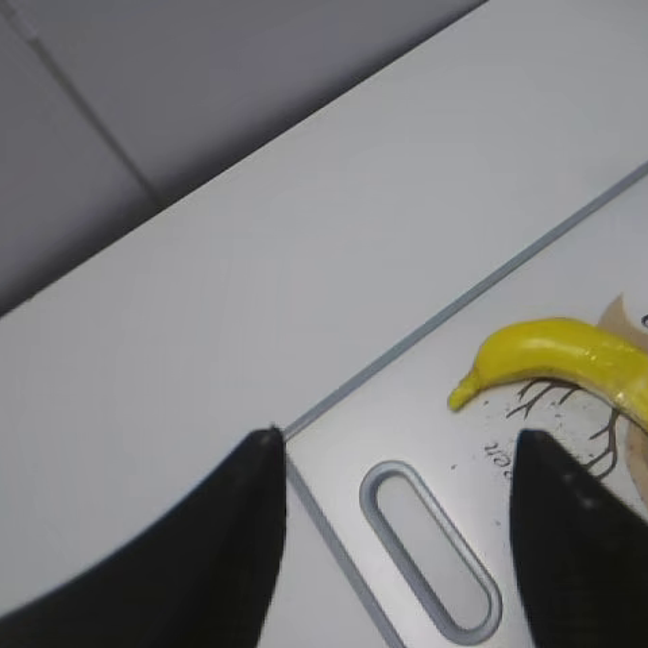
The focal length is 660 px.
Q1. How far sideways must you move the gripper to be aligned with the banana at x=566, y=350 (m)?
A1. Lining my fingers up with the banana at x=566, y=350 takes a sideways move of 0.103 metres to the right.

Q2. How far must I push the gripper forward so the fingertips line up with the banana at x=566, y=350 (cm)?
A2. Along the tool axis, the banana at x=566, y=350 sits beyond the tool tip by 25.8 centimetres.

